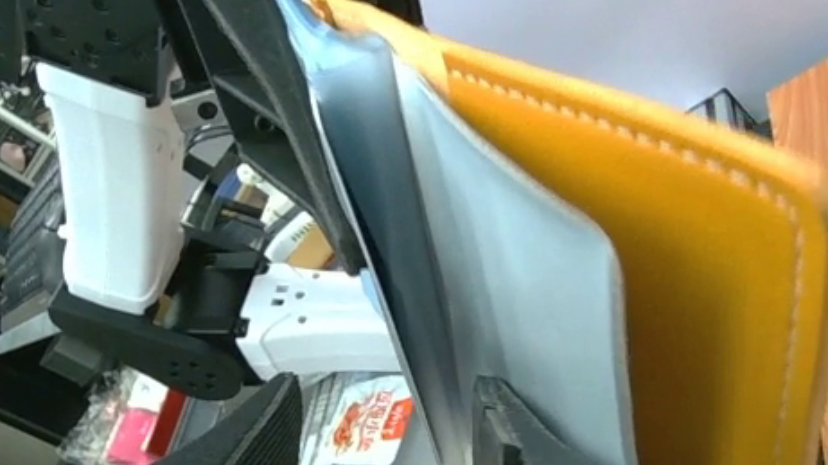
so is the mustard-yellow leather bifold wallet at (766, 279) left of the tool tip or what no
